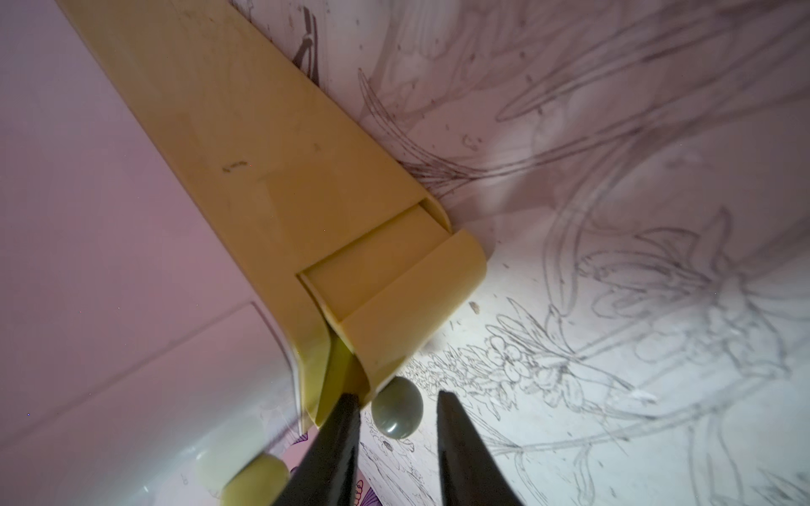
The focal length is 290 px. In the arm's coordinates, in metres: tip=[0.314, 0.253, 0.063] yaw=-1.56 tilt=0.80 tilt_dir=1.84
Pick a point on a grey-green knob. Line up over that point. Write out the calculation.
Grey-green knob: pixel (397, 411)
Spot straight below the gripper: (489, 312)
Gap right in the picture ≈ -0.016 m
Gap up in the picture ≈ -0.047 m
Picture right, in the arm's axes = (cos(yaw), sin(yaw)) = (cos(-1.56), sin(-1.56)) = (0.011, -1.000)
Picture up, in the arm's axes = (-sin(yaw), cos(yaw)) = (1.000, 0.011)
Move = gap right × picture right + gap up × picture up = -0.016 × (0.011, -1.000) + (-0.047) × (1.000, 0.011) = (-0.047, 0.015) m
New position = tip + move = (0.314, 0.253) + (-0.047, 0.015) = (0.267, 0.268) m
Length of the move = √((-0.047)² + 0.015²) = 0.049 m
Lined up already (within 0.02 m)? 0.049 ≥ 0.02, so no
